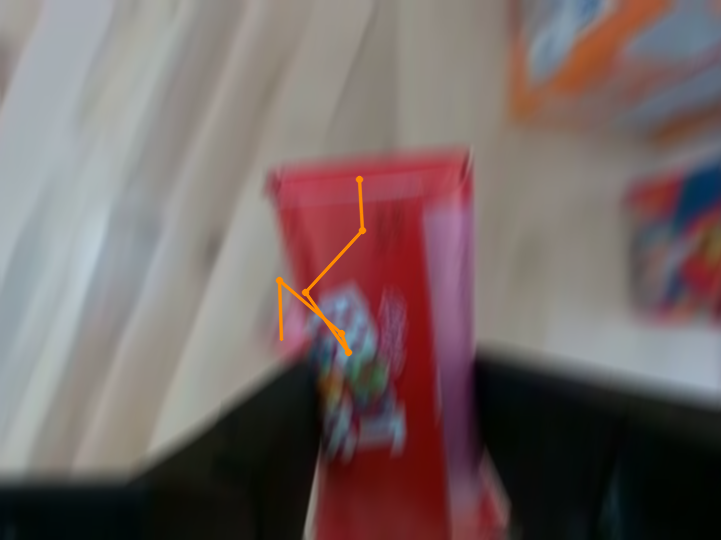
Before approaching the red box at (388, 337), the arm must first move 0.1 inches to the left and 0.6 inches up.
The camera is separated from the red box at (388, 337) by 3.7 inches.
